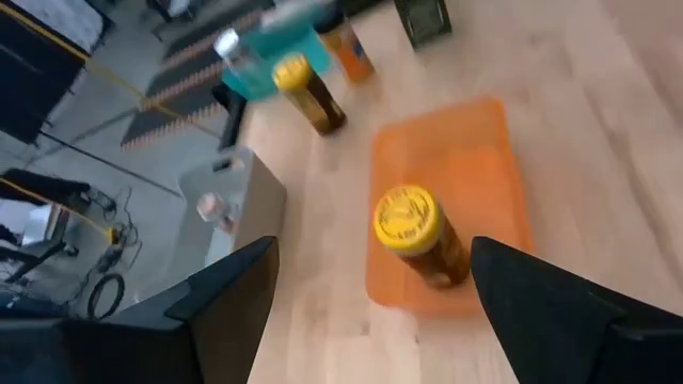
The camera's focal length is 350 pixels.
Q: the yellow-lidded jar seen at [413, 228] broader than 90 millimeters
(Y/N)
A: N
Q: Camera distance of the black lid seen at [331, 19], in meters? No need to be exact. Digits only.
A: 0.44
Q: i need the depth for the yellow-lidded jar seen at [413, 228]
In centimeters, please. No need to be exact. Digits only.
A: 23
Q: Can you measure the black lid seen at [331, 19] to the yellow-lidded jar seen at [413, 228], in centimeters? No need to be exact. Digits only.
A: 33
